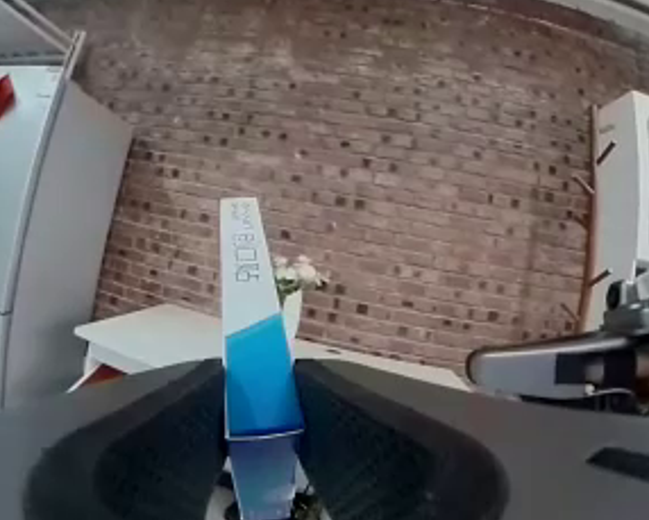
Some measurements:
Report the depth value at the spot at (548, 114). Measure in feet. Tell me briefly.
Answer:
About 4.7 feet from the camera.
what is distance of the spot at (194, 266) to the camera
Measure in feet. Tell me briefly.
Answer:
It's roughly 4.7 feet from the lens.
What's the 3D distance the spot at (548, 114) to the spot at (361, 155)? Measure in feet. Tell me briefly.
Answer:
About 3.0 feet apart.
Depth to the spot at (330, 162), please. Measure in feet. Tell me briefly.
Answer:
Close to 4.7 feet.
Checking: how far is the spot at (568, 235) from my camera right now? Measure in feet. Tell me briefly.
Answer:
Its depth is about 4.7 feet.
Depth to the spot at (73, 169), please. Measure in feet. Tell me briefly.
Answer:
The depth is 3.4 feet.
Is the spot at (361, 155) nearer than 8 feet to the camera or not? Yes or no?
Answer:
Yes
